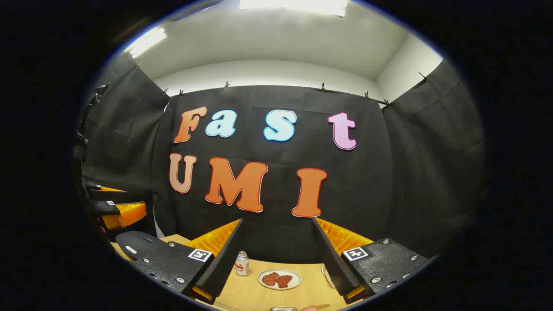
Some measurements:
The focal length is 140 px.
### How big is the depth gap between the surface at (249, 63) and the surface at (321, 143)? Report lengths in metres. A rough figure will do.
1.16

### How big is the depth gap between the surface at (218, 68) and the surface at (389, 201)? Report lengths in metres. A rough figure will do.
1.22

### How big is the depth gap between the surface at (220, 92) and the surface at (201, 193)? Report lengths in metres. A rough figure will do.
0.20

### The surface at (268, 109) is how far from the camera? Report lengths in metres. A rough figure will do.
0.85

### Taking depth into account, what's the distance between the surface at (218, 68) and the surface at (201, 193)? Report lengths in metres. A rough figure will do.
2.44

